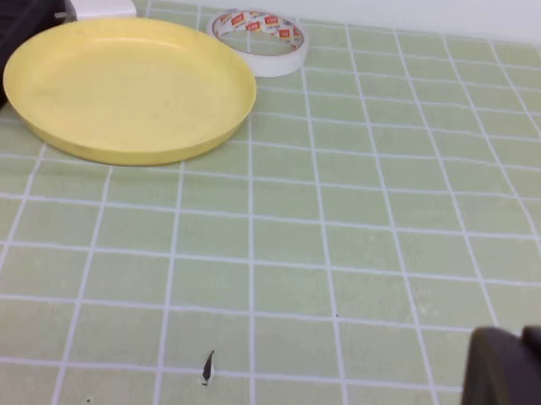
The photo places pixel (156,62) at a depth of 57.4cm.
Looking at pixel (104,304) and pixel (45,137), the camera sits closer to pixel (104,304).
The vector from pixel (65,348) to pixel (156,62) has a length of 29.6cm.
